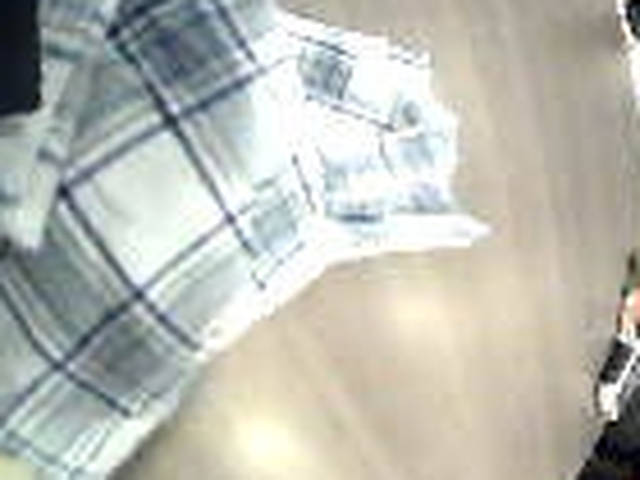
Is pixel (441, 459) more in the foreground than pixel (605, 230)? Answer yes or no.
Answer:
Yes.
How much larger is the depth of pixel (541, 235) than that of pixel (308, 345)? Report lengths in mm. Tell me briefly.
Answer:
It's 120 millimetres deeper.
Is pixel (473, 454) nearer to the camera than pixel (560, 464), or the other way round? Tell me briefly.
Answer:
That's pixel (473, 454).
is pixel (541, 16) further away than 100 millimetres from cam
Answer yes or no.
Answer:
Yes.
